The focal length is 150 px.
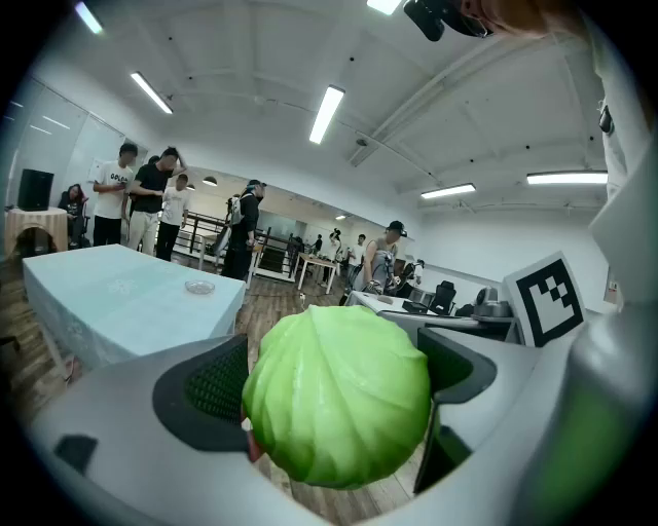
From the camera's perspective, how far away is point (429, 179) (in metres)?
3.17

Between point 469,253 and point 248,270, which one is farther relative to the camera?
point 469,253

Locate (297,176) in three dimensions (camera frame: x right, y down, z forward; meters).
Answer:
(-0.751, -1.953, 3.257)

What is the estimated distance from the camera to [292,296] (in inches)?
114.37

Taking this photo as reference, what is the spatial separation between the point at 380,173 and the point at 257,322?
4.38 meters

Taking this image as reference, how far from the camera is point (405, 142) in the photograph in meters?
2.36

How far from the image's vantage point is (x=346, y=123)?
92.63 inches

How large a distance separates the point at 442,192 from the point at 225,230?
12.707 ft

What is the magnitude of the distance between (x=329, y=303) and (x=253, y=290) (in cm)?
150.2

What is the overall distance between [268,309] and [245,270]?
27.40 inches

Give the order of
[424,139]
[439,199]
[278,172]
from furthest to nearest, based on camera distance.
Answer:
[439,199] → [278,172] → [424,139]

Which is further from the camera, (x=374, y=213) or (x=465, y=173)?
(x=374, y=213)

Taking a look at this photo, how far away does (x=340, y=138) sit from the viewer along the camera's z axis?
2937 millimetres

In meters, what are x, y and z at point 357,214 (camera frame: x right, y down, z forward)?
(0.693, -1.218, 3.884)

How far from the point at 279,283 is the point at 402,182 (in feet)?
13.70

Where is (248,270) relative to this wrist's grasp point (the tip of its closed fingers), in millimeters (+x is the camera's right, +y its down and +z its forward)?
(-1300, 98, 2164)

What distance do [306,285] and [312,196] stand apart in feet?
7.16

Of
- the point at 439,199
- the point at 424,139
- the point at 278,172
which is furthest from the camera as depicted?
the point at 439,199

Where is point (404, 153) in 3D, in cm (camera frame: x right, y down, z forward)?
(153.5, -223.6, 265.8)

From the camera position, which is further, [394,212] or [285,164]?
[394,212]

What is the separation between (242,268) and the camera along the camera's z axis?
2.13 meters

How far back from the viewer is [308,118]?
8.419 ft

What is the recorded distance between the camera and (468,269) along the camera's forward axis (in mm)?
3199

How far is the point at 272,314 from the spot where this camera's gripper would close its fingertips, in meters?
2.20

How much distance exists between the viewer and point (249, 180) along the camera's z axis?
294.9cm

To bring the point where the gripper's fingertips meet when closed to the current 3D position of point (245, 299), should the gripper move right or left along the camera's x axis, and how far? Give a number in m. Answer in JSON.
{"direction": "left", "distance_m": 1.316}

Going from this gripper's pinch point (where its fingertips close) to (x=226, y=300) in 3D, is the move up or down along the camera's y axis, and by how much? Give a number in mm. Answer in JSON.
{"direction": "down", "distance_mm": 142}
